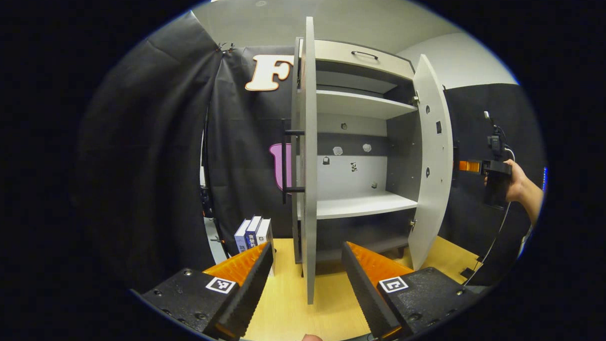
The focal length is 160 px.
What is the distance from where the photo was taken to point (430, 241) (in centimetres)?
38.7

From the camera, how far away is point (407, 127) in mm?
577

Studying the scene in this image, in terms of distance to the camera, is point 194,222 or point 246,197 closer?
point 194,222

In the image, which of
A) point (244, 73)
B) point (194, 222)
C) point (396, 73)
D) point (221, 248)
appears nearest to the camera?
point (396, 73)

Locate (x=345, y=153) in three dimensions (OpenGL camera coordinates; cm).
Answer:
(20.2, 9.6, -74.3)

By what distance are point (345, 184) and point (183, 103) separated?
872 millimetres

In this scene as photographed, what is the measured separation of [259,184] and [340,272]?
60.8 centimetres

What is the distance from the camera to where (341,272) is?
52.2cm

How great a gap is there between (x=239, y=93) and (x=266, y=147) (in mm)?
375

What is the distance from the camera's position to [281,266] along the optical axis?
2.004 feet

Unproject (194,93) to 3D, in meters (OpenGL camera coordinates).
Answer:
(-0.500, 0.406, -0.525)

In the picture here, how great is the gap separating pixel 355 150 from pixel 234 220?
0.753 meters

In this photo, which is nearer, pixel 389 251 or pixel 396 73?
pixel 396 73

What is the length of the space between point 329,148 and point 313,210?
559mm

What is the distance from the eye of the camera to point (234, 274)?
0.078 m

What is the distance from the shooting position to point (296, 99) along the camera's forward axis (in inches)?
16.68

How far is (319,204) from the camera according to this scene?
1.958 feet

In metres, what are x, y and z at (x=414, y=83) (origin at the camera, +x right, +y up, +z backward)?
(0.465, 0.425, -0.454)

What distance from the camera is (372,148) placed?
29.73 inches

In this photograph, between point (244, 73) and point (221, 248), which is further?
point (221, 248)

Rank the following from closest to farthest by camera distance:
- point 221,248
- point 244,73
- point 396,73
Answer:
point 396,73 < point 244,73 < point 221,248

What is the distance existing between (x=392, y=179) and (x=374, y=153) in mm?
182

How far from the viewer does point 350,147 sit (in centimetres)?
74.4
